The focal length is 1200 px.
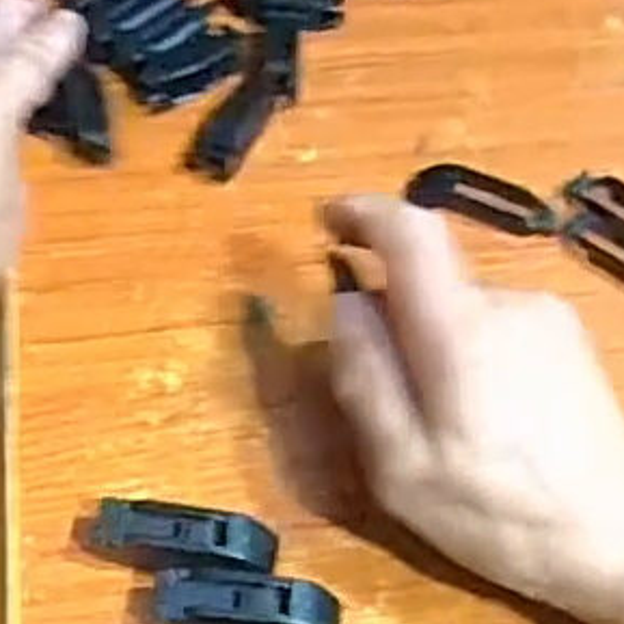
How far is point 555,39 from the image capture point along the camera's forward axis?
1.736ft

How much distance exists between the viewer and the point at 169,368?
41.3 centimetres

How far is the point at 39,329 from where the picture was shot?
1.364ft

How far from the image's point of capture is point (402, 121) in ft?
1.616

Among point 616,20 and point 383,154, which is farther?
point 616,20

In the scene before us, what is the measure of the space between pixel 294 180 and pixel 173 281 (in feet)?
0.224

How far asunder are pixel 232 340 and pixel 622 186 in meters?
0.166

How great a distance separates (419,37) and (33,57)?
16.9cm

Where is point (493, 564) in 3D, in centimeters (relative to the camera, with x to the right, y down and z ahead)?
(5.0, 7.0, 33.0)

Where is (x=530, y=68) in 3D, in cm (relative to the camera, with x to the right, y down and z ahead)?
(9.2, -10.3, 51.8)

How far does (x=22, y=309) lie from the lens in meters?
0.420

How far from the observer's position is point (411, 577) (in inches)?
14.53

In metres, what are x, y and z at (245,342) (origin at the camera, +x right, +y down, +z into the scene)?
(-0.024, 0.011, 0.425)

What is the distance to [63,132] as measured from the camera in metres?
0.466

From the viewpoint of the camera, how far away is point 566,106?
20.08 inches

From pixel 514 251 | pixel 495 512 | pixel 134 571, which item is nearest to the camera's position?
pixel 495 512

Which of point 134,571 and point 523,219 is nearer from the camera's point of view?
point 134,571

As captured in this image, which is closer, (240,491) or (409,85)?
(240,491)

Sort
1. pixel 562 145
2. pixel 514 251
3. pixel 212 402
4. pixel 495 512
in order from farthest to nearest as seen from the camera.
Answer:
pixel 562 145 → pixel 514 251 → pixel 212 402 → pixel 495 512

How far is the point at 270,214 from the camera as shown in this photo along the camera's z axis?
0.456 m

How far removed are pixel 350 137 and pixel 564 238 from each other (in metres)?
0.095

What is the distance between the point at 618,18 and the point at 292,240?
7.79 inches

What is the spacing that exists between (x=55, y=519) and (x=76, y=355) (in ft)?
0.200
